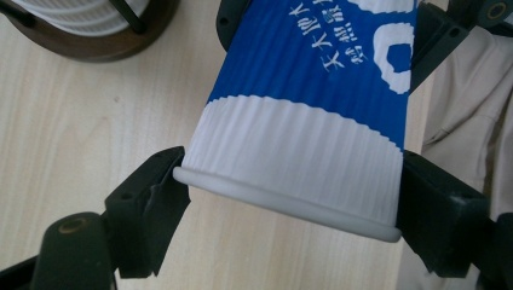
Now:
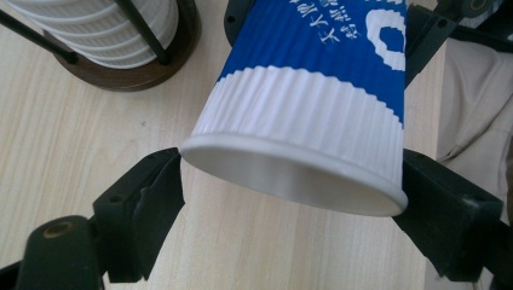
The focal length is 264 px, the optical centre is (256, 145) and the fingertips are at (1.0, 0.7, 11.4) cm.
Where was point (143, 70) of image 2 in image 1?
[114, 39]
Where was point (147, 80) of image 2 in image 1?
[119, 50]
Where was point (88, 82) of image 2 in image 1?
[51, 50]
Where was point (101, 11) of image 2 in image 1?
out of view
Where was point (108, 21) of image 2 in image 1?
out of view
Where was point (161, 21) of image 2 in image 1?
out of view
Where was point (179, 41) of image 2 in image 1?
[155, 7]
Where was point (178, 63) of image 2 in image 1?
[154, 33]
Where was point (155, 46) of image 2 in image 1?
[126, 12]
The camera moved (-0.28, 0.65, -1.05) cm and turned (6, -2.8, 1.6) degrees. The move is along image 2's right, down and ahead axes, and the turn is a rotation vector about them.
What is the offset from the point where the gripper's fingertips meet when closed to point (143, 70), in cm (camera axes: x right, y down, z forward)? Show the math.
Match in image 1: (114, 39)
Lens distortion: small
Corrected for the turn = (114, 39) rotated by (-6, 2.8, -1.6) degrees = (132, 76)
Parallax in x = 132 - 143 = -11 px
Pixels from centre = 132 - 256 = -124 px
Depth = (focal length * move right - pixels from centre * move ahead) / parallax = (264 * (-0.28) - (-124) * (-1.05)) / (-11) = (-73.92 - 130.2) / (-11) = -204.12 / (-11) = 18.6 cm
Right of the camera = (x - centre x) * depth / focal length = (143 - 256) * 18.6 / 264 = -8.0 cm
Down from the camera = (y - centre y) * depth / focal length = (70 - 145) * 18.6 / 264 = -5.3 cm
Offset = (right, down, depth) - fingertips = (-8.0, -5.3, 18.6) - (1.0, 0.7, 11.4) = (-9.0, -6.0, 7.2) cm
Between the fingers? no
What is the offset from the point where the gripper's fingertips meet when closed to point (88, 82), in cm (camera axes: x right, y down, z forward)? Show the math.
Match in image 1: (51, 50)
Lens distortion: small, but the shift is too small to rely on once the turn is undone
Estimated depth ~ 18.4 cm
Right of the camera ~ -11.9 cm
Down from the camera ~ -4.4 cm
Offset = (right, down, depth) - fingertips = (-11.9, -4.4, 18.4) - (1.0, 0.7, 11.4) = (-12.9, -5.1, 7.0) cm
Between the fingers? no
